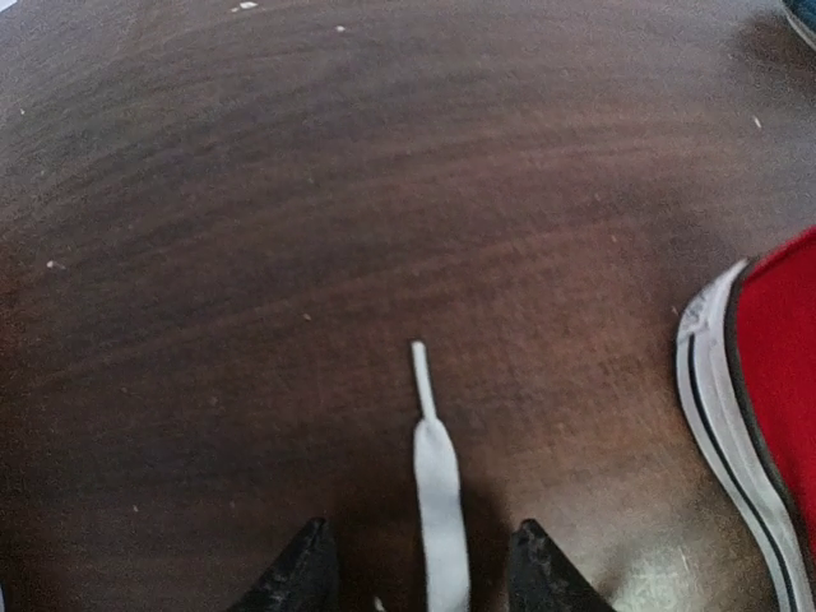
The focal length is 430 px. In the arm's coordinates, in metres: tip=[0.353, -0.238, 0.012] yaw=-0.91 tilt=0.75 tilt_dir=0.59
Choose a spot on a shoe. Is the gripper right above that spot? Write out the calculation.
Shoe: pixel (746, 334)
Where the gripper would land: (422, 538)
Gap right in the image ≈ 0.077 m
Gap up in the image ≈ 0.044 m
Image right, in the arm's axes = (cos(yaw), sin(yaw)) = (cos(-0.91), sin(-0.91)) = (0.614, -0.790)
Image up, in the arm's axes = (-sin(yaw), cos(yaw)) = (0.790, 0.614)
Move = gap right × image right + gap up × image up = 0.077 × (0.614, -0.790) + 0.044 × (0.790, 0.614) = (0.082, -0.034) m
Target = tip + move = (0.353, -0.238) + (0.082, -0.034) = (0.435, -0.272) m
Distance to move = √(0.082² + (-0.034)²) = 0.089 m
Lined up (within 0.02 m)? 0.089 ≥ 0.02, so no
